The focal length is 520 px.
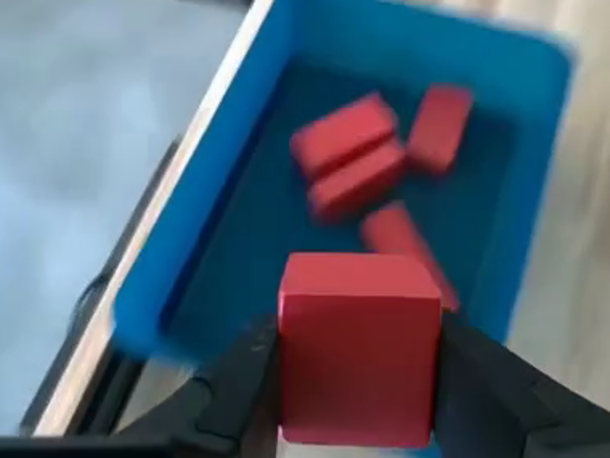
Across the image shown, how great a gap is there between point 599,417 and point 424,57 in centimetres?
32.4

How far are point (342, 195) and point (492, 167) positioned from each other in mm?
107

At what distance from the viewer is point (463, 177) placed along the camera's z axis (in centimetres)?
34.5

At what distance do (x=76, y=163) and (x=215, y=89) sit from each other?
114.8 centimetres

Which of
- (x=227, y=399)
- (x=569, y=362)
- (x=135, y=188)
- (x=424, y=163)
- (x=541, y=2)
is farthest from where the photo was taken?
(x=135, y=188)

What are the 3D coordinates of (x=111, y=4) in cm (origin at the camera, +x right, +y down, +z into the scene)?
(-58.9, -68.4, 159.8)

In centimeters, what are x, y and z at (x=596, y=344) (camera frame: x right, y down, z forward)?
(17.0, 6.8, 29.9)

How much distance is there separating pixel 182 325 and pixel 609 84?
1.104 ft

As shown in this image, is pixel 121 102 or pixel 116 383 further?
pixel 121 102

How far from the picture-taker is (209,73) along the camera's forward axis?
146.8 centimetres

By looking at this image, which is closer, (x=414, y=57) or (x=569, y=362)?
(x=569, y=362)

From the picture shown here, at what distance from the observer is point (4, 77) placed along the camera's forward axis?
4.970ft

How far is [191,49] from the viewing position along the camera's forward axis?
1506 millimetres

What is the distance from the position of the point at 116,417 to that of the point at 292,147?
0.200 meters

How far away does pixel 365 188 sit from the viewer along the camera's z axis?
32.4 centimetres

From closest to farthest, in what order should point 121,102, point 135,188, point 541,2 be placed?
point 541,2 < point 135,188 < point 121,102

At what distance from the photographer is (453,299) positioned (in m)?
0.309

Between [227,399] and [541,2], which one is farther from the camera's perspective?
[541,2]

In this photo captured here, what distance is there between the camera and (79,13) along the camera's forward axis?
5.224ft

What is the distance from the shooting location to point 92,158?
54.70 inches

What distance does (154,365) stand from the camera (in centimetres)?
30.7

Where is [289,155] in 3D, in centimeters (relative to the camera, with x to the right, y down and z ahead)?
(-1.0, -5.0, 35.7)

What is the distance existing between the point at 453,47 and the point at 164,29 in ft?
4.545
